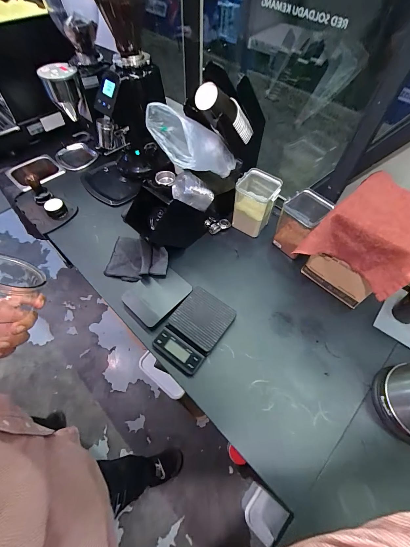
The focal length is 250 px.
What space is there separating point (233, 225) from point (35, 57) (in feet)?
2.85

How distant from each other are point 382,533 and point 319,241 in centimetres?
46.7

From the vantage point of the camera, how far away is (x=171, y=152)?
56.2cm

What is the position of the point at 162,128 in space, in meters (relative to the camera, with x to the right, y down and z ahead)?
(-0.092, -0.312, 0.543)

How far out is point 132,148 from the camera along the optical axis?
0.86 meters

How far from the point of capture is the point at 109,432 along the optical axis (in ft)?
4.24

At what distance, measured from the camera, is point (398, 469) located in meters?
0.50

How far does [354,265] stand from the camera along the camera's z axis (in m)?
0.58

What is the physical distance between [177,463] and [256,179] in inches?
50.06

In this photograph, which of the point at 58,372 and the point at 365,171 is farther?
the point at 58,372

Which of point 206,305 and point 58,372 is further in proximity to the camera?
point 58,372

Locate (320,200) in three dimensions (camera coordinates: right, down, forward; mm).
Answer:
(321, -202, 698)

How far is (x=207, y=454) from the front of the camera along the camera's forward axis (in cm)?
124.7

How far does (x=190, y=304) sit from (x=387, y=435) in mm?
515

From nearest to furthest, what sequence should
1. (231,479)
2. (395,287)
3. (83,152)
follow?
(395,287) → (83,152) → (231,479)

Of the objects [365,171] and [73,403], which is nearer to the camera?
[365,171]

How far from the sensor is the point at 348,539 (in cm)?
25.2

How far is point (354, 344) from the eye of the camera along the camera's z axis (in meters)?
0.64

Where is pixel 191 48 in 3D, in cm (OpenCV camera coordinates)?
(-4.9, -78.3, 88.0)

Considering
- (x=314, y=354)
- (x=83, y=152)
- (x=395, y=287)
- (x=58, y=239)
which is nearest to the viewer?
(x=395, y=287)

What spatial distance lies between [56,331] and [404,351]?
5.570ft

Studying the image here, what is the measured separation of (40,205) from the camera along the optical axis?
33.56 inches

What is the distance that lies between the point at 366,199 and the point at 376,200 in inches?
0.89
